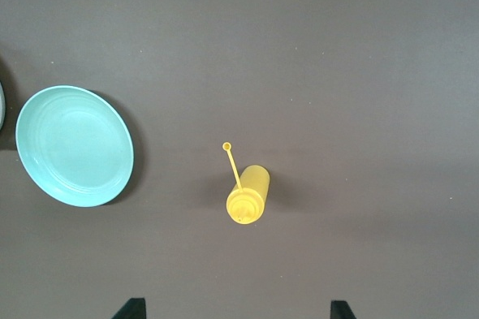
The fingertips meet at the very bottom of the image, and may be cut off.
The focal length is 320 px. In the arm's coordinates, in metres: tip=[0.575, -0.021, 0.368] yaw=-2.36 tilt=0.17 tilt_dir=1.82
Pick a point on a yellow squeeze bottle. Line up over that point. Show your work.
Yellow squeeze bottle: pixel (248, 196)
Where the gripper would land: (272, 171)
Gap right in the image: about -0.022 m
Gap up in the image: about -0.002 m
Image right, in the arm's axes = (cos(yaw), sin(yaw)) = (cos(-2.36), sin(-2.36)) = (-0.710, -0.704)
Image up, in the arm's axes = (-sin(yaw), cos(yaw)) = (0.704, -0.710)
Move = gap right * image right + gap up * image up = -0.022 * (-0.710, -0.704) + (-0.002) * (0.704, -0.710) = (0.014, 0.017) m
Goal = tip + move = (0.575, -0.021) + (0.014, 0.017) = (0.589, -0.004) m
Distance to move = sqrt(0.014^2 + 0.017^2) = 0.022 m
Lined up to begin with (within 0.02 m)? 0.022 >= 0.02, so no
